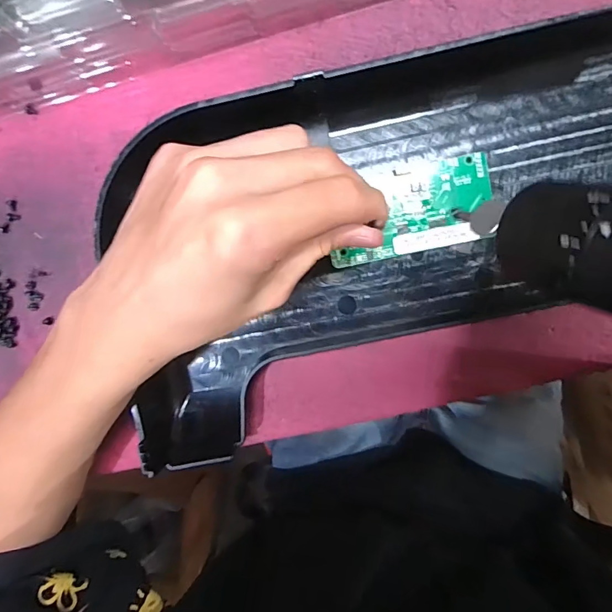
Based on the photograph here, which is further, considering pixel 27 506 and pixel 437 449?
pixel 437 449

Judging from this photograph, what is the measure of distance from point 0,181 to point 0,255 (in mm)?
45

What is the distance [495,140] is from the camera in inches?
10.04

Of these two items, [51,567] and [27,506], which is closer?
[27,506]

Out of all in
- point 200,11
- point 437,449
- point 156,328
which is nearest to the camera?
point 156,328

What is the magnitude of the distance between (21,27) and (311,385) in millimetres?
241

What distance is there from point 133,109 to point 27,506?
22.9cm

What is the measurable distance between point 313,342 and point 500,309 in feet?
0.371

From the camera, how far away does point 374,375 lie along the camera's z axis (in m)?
0.282

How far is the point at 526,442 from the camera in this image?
465 millimetres

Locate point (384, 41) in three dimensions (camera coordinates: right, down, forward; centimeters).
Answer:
(4.5, -15.2, 25.7)

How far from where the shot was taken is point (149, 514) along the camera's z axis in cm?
84.7

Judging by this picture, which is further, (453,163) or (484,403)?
(484,403)

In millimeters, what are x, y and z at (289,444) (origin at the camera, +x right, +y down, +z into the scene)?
(-18, 156, 503)

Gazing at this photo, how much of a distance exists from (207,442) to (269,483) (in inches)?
12.92

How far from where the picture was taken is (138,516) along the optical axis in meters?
0.838

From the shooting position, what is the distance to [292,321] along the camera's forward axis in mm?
269

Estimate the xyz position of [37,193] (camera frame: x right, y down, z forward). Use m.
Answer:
(-0.165, -0.069, 0.273)

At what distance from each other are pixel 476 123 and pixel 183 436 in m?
0.248

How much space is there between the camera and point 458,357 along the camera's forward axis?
27.5cm

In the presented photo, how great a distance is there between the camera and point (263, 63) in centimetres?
25.8

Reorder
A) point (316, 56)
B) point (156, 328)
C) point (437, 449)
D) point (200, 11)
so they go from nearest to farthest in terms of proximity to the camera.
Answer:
point (156, 328) → point (200, 11) → point (316, 56) → point (437, 449)

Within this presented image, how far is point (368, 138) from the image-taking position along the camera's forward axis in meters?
0.258
